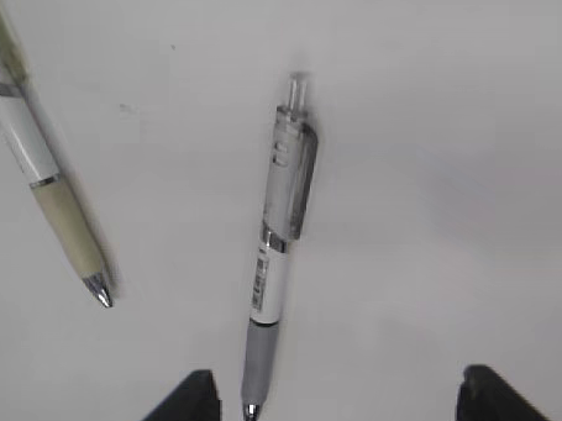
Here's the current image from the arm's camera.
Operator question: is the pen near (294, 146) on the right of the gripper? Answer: no
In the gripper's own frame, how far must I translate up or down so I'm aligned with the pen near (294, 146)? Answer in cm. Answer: The gripper should go 2.2 cm up.
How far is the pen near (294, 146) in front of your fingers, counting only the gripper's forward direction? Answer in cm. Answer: It's 10.7 cm.
